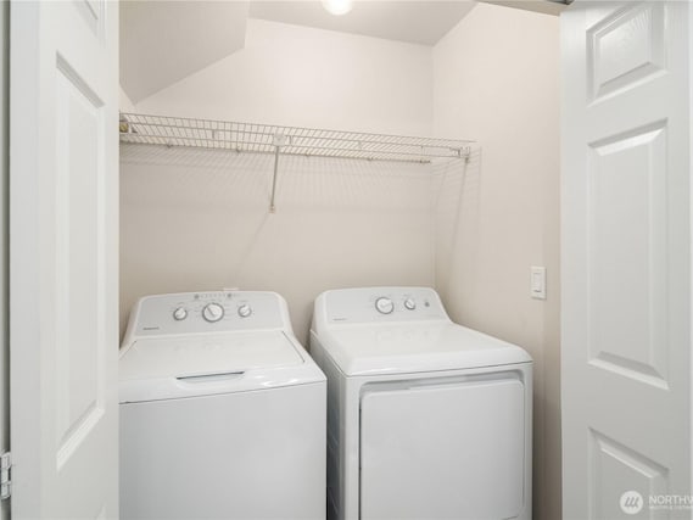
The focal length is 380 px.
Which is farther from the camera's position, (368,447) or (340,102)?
(340,102)

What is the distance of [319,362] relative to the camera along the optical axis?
68.9 inches

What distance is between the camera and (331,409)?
1496mm

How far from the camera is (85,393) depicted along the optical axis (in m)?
0.75

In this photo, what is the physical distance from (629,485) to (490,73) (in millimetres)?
1724

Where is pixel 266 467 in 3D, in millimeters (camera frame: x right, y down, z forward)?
(-260, 669, 1223)

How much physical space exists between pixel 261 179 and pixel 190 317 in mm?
815

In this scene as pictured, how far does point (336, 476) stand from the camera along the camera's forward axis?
145cm

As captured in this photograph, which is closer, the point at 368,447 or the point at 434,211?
the point at 368,447

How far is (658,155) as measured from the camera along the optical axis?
91 cm

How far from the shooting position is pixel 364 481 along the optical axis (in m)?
1.32

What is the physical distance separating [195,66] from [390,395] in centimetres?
175

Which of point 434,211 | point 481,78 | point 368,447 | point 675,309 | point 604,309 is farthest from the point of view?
point 434,211

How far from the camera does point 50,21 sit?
573mm

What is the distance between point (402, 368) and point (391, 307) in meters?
0.67

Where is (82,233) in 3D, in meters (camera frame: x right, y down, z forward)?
(-0.51, -0.05, 0.72)

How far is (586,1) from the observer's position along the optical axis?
110cm

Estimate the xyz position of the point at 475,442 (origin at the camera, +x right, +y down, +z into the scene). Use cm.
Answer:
(47, 67, 140)

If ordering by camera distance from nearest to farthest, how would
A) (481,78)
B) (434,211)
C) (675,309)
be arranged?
1. (675,309)
2. (481,78)
3. (434,211)

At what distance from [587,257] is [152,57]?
182 cm

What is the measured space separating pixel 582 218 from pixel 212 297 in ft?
5.04

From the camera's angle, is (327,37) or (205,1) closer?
(205,1)

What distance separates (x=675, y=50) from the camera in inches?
34.0
